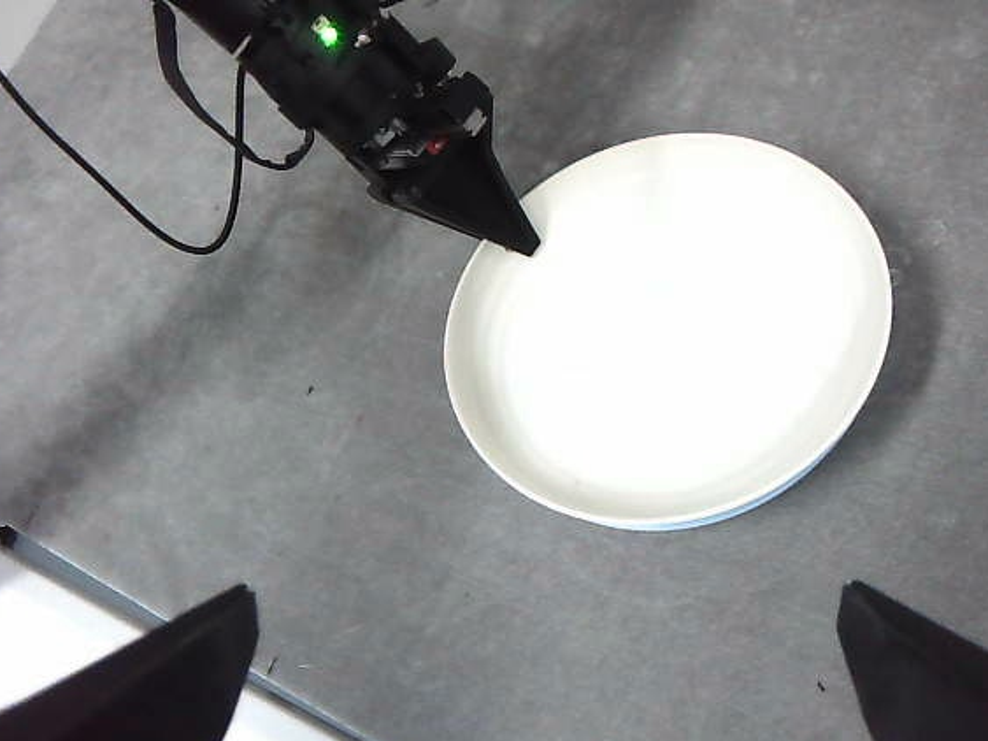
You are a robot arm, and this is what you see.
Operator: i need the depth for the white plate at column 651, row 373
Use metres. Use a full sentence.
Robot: The camera sees the white plate at column 651, row 373 at a depth of 0.392 metres.
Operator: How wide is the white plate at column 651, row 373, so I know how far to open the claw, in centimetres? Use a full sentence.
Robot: The width of the white plate at column 651, row 373 is 20.2 centimetres.
